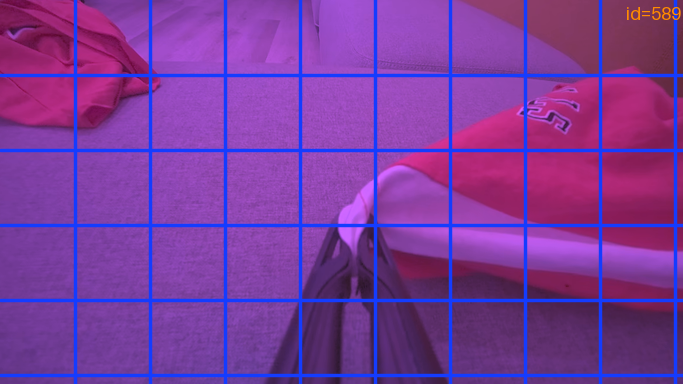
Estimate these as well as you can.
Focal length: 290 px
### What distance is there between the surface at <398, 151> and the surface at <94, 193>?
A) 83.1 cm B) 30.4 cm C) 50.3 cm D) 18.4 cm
D)

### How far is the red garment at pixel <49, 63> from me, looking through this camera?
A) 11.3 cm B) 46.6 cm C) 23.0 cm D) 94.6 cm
C)

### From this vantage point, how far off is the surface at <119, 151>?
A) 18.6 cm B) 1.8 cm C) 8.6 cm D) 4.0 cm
A)

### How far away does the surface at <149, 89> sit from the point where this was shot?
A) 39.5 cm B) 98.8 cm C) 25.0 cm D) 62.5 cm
C)

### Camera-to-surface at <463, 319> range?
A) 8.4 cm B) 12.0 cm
B)

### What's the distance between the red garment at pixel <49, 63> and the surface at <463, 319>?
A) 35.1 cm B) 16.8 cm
A)

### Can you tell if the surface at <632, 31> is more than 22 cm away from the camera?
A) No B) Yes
B)

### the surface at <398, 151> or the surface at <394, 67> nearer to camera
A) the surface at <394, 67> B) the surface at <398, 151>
B)

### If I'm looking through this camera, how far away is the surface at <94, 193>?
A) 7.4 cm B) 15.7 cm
B)

